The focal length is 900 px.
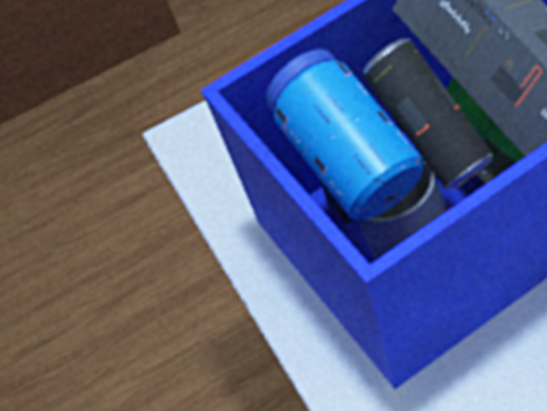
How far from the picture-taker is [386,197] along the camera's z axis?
2.597 feet

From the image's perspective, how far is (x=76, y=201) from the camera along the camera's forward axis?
2029mm

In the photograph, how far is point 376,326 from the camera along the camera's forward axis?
2.516 ft

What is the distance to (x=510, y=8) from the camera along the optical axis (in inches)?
30.71

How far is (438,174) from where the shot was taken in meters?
0.801

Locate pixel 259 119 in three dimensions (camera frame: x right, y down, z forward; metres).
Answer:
(-0.012, -0.083, 0.900)

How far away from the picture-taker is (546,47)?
2.502 ft

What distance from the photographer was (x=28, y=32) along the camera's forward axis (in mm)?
2063

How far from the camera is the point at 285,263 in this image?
986 millimetres

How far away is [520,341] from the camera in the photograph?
0.874 metres
